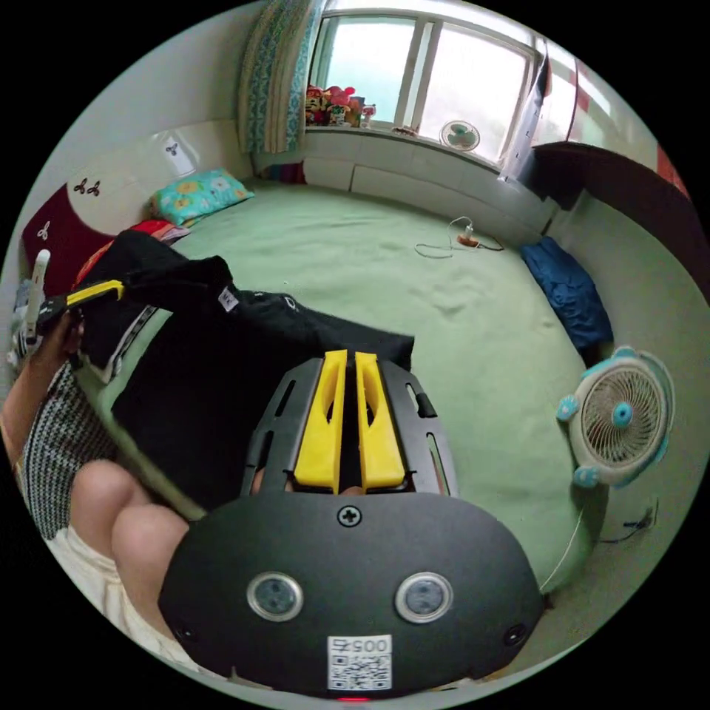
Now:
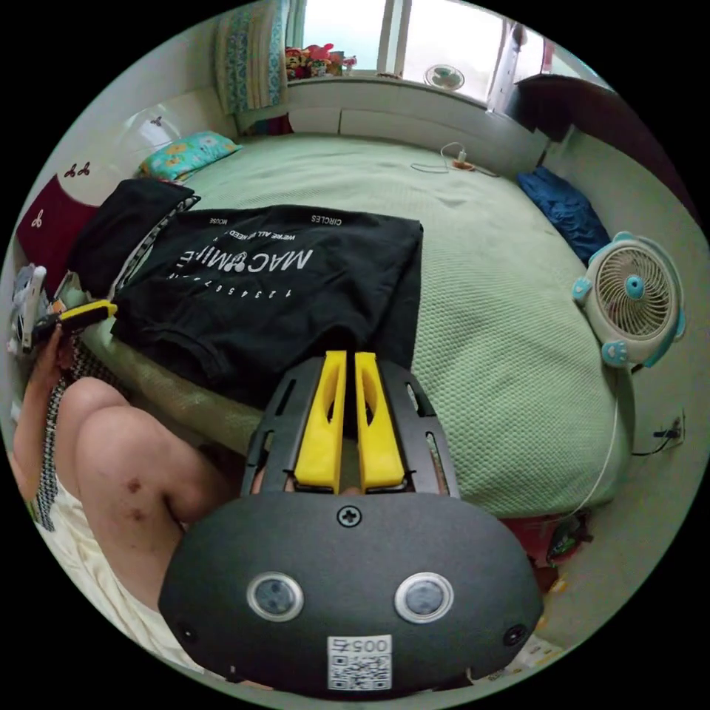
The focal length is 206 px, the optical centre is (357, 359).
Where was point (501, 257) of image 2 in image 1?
[488, 389]
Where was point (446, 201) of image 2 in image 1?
[444, 309]
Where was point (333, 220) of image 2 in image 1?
hidden
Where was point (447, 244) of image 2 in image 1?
[434, 386]
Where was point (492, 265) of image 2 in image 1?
[476, 404]
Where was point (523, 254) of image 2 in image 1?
[514, 373]
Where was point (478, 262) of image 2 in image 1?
[462, 406]
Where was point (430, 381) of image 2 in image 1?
hidden
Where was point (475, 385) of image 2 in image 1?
hidden
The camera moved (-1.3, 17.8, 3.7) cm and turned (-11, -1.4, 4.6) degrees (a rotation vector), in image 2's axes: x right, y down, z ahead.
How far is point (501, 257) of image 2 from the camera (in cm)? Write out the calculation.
In image 1: (488, 389)
Lens distortion: too large to triangulate
Estimated depth ≈ 33.4 cm
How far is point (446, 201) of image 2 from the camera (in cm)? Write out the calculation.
In image 1: (444, 309)
Lens distortion: too large to triangulate
Estimated depth ≈ 42.3 cm
